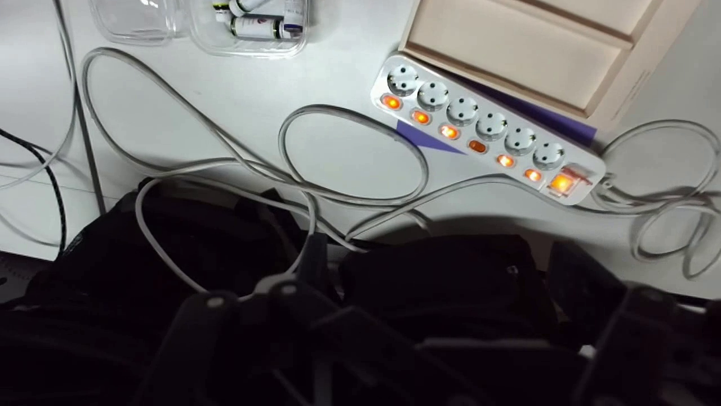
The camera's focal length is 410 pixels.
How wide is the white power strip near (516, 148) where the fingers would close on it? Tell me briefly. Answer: The span of the white power strip near (516, 148) from edge to edge is 72mm.
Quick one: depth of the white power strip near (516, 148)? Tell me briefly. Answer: From the viewpoint of this photo, the white power strip near (516, 148) is 540mm away.
